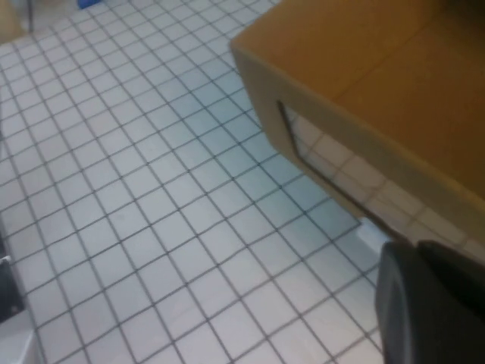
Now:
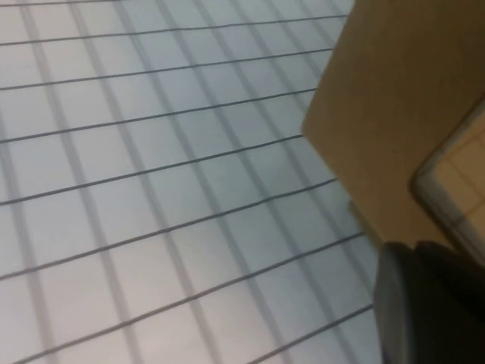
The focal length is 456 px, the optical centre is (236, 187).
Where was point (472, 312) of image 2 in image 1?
on the gripper
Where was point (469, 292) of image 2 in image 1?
on the gripper
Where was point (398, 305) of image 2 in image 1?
on the gripper
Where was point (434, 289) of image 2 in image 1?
on the gripper
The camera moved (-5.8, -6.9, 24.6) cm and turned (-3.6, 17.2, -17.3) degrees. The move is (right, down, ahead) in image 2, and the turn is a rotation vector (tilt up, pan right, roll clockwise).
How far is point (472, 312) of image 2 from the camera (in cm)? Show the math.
Same point in image 1: it moves with the camera, so can't triangulate
Estimated depth ≈ 8.4 cm
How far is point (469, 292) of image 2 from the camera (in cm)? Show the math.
Same point in image 1: it moves with the camera, so can't triangulate
Estimated depth ≈ 9.1 cm
